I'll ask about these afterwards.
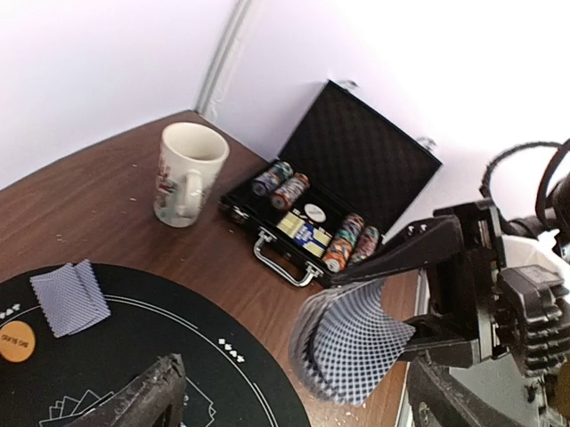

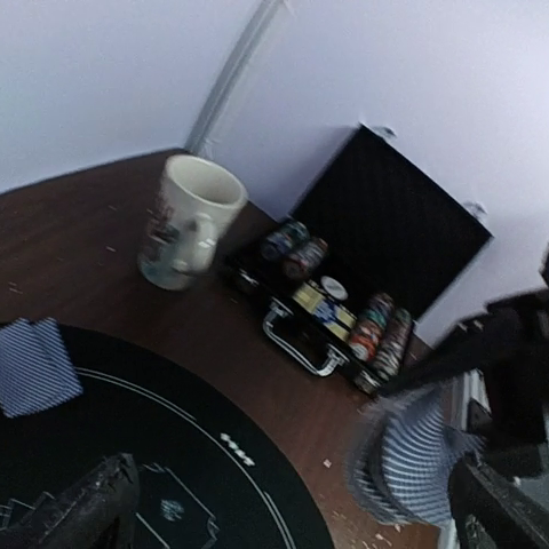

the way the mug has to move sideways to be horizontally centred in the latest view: right.
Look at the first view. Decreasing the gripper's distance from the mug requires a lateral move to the left.
